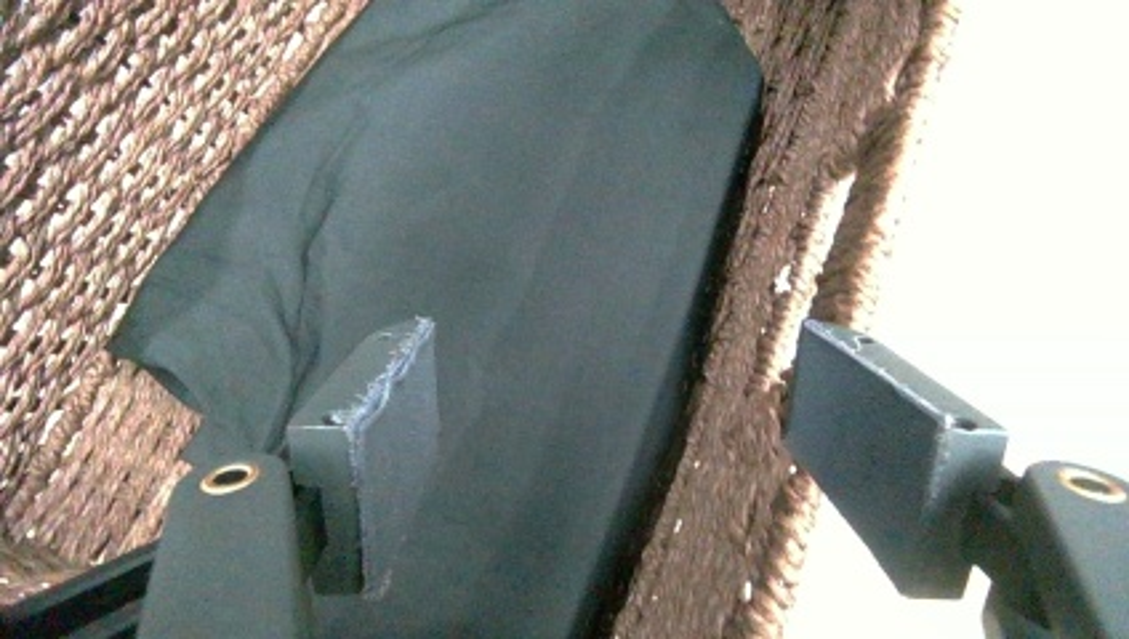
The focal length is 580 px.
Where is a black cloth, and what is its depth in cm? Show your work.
Location: (480, 179)
Opposite edges: (181, 235), (688, 361)
Size in the image = √((688 - 181)² + (361 - 235)²) = 522 px
Real size ≈ 21.6 cm
Depth = focal length × real size / size in the image = 580 × 21.6 / 522 = 24.0 cm
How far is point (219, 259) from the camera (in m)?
0.236
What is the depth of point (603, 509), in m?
0.204
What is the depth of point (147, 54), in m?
0.215
